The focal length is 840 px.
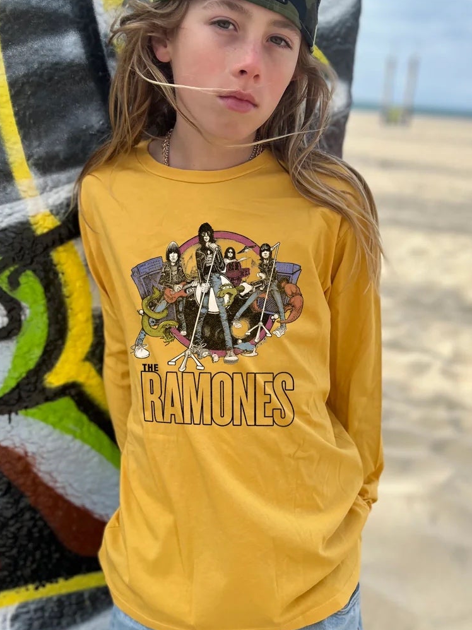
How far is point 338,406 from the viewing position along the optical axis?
4.97ft

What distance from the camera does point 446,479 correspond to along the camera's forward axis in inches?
127

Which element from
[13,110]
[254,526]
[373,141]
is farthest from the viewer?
[373,141]

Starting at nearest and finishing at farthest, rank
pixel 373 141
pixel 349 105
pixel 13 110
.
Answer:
pixel 13 110 < pixel 349 105 < pixel 373 141

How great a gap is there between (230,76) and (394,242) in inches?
261

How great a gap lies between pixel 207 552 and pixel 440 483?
2.11 metres

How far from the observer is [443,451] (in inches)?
136

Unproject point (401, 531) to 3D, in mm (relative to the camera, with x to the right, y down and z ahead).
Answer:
(573, 752, 2882)

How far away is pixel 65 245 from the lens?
157cm

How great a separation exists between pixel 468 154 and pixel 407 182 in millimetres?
7704

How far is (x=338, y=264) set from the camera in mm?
1410

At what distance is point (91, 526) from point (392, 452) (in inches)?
76.6

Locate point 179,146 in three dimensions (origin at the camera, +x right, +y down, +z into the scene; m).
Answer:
(-0.10, -0.28, 1.42)

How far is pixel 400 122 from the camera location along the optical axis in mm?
34643

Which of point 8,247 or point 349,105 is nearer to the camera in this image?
point 8,247

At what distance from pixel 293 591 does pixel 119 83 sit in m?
0.90

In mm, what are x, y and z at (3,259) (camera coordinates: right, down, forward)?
(-420, -99, 1518)

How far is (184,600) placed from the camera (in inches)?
50.1

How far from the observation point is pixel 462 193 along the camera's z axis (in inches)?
459

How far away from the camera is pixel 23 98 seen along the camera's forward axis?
1.50 m

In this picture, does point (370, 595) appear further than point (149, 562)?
Yes

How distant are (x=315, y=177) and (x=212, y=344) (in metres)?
0.32

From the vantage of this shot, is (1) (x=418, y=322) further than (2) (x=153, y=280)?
Yes
